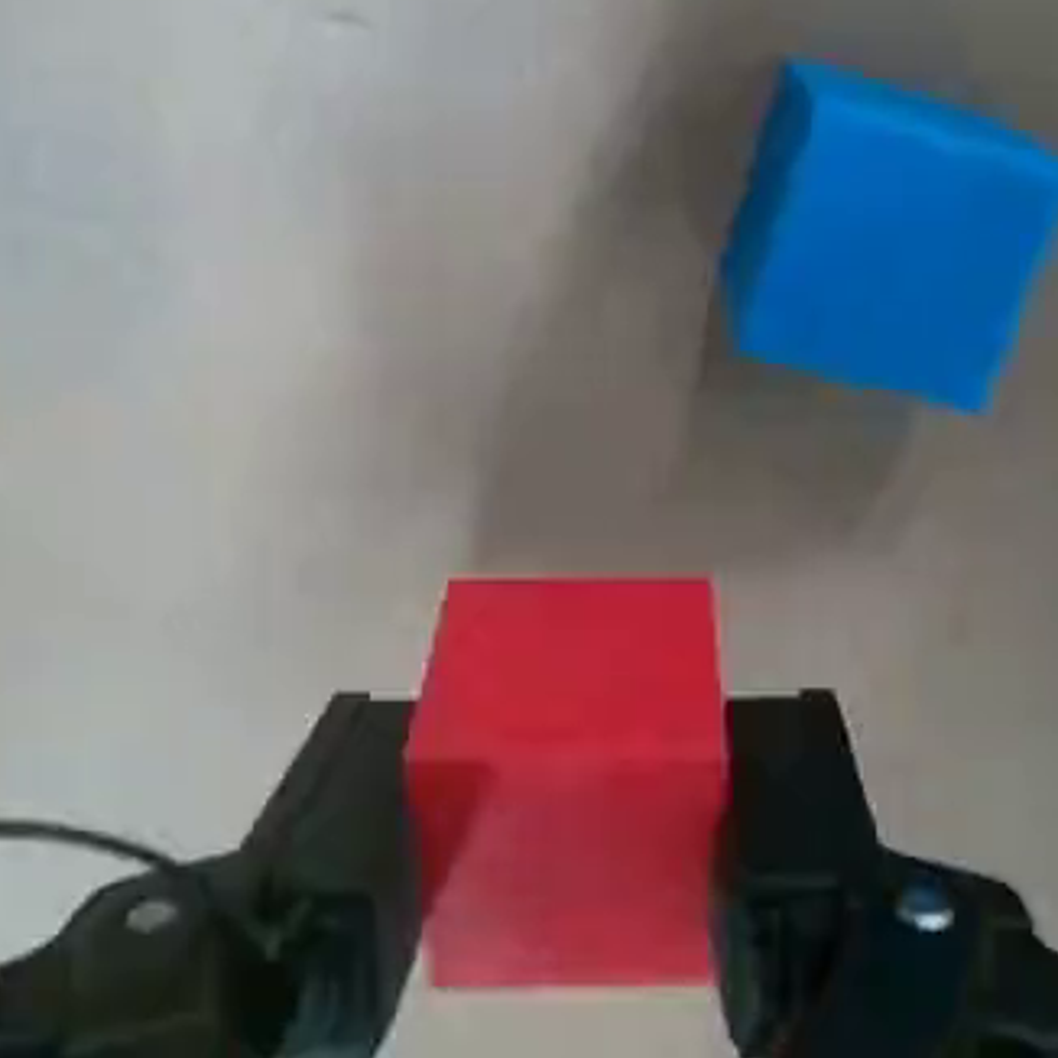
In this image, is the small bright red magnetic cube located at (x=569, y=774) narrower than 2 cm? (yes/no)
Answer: no
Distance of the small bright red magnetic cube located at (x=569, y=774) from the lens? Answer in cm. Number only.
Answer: 12.4
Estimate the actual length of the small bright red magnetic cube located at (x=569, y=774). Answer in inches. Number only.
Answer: 1.8
